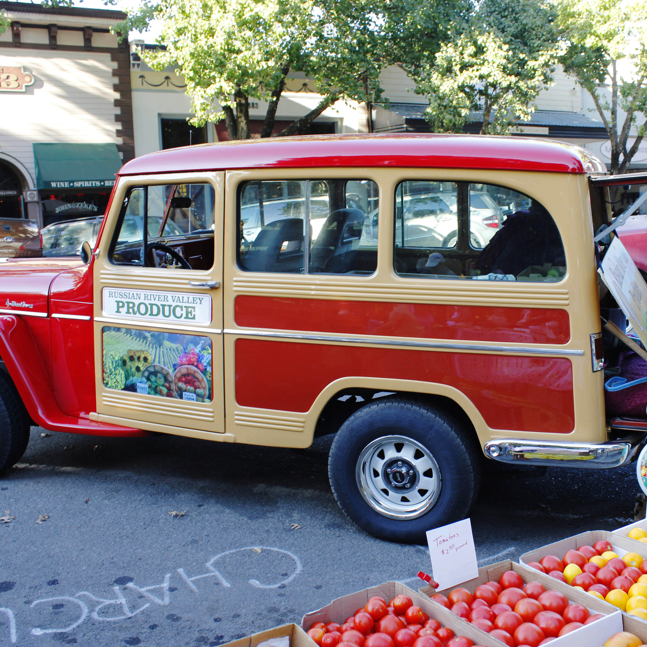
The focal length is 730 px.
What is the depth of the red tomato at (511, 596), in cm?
261.9
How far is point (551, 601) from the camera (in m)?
2.574
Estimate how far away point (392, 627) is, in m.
2.424
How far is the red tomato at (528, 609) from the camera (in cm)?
252.0
